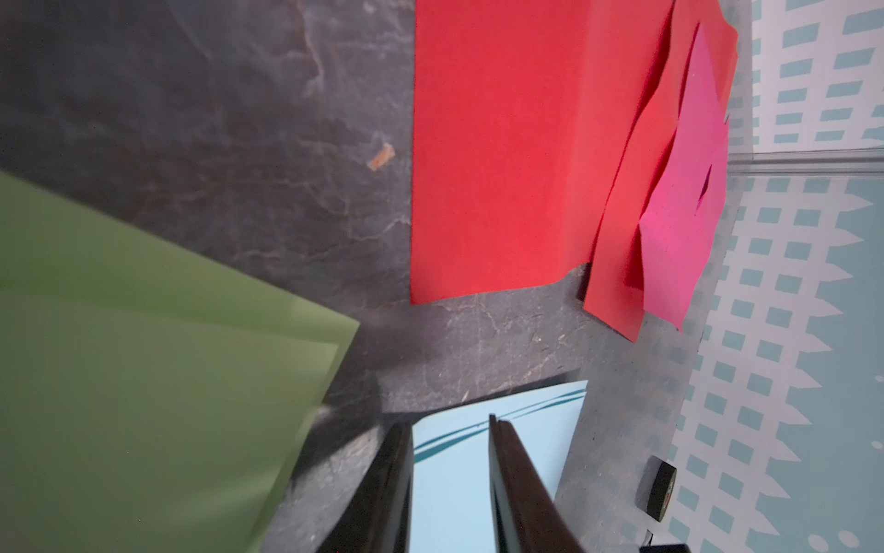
* **claw alignment to the sheet located at (683, 214) (metres; count right and up as positive):** (0.221, 0.000)
* **forward TCP travel left to the sheet located at (683, 214) (metres):** 0.216
